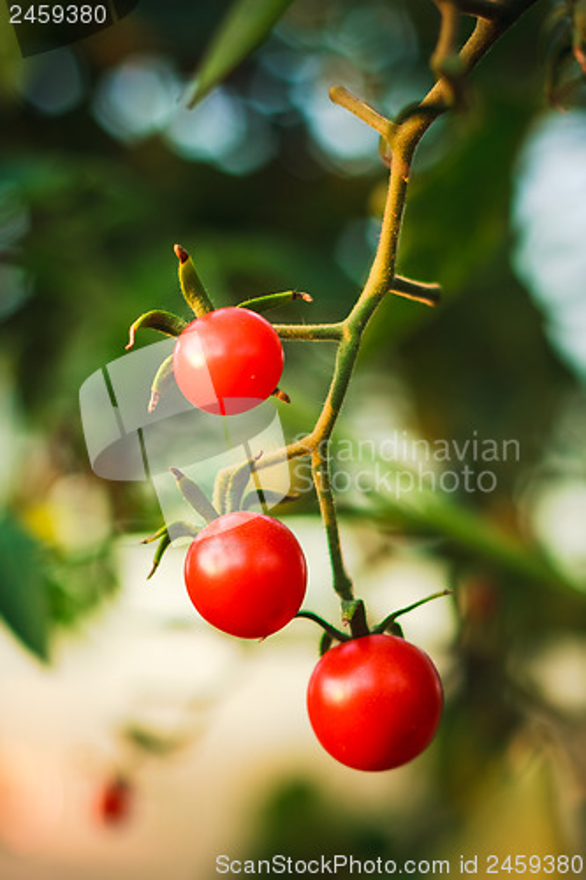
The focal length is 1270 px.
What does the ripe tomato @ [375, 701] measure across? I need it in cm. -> It measures about 2.6 cm.
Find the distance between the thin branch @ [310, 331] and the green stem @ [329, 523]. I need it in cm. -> It's about 3.5 cm.
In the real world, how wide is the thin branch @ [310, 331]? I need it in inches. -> About 0.1 in across.
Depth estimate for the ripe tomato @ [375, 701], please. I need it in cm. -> 24.1 cm or so.
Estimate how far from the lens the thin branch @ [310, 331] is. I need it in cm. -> 22.6 cm from the camera.
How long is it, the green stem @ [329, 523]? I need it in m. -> Roughly 0.028 m.
